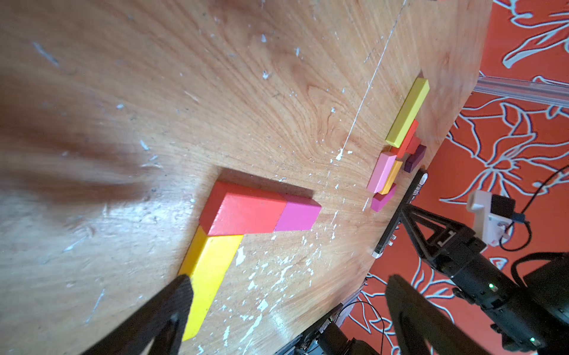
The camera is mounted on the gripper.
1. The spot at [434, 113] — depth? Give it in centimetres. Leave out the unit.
41.0
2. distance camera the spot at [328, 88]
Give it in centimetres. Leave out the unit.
16.3
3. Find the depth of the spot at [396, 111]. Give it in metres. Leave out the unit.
0.275
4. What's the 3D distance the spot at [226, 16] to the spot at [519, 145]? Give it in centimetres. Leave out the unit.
82.2
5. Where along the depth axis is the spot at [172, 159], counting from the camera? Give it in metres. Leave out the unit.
0.105
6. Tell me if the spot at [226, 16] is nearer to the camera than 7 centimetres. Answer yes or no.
no
